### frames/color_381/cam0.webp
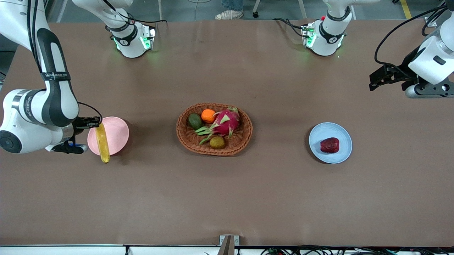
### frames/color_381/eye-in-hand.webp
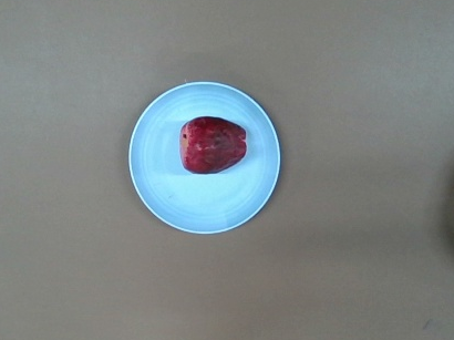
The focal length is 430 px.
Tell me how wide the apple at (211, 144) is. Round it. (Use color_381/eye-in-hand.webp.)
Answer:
8 centimeters
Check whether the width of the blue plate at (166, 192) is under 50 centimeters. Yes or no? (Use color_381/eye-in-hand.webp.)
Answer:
yes
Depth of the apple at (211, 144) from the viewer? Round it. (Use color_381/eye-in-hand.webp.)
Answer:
51 centimeters
